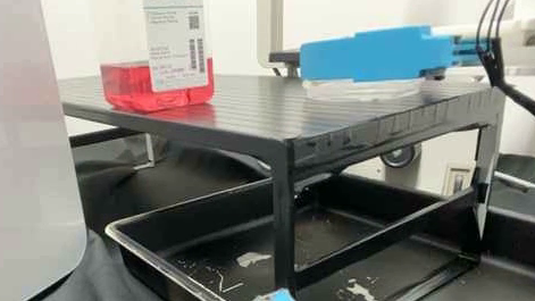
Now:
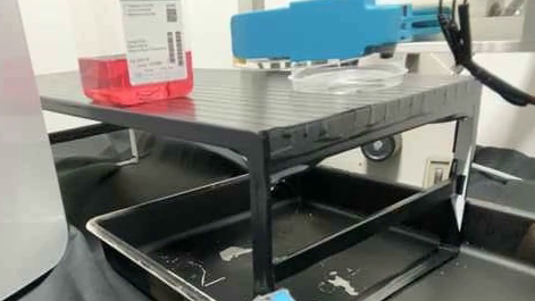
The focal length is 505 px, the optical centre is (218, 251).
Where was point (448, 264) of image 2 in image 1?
[469, 273]
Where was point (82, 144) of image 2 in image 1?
[99, 148]
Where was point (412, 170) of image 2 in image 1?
[432, 178]
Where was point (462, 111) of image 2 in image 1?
[485, 120]
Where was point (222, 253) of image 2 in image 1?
[239, 259]
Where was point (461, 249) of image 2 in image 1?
[483, 258]
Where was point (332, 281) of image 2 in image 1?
[351, 288]
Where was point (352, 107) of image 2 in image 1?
[375, 115]
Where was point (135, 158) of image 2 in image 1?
[151, 162]
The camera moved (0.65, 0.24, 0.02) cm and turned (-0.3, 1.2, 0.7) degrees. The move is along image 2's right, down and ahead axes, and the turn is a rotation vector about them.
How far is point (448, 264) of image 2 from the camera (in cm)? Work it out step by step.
Match in image 1: (469, 273)
Lens distortion: small
Without the rotation = (469, 273) rotated by (0.3, -1.2, -0.7) degrees = (456, 267)
Shift in x = 456 - 448 = 8 px, too small to triangulate
Depth: about 43.9 cm
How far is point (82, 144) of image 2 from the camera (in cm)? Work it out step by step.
Match in image 1: (99, 148)
Lens distortion: small
Without the rotation = (99, 148) rotated by (0.3, -1.2, -0.7) degrees = (86, 146)
Shift in x = 86 - 82 = 4 px, too small to triangulate
Depth: about 85.3 cm
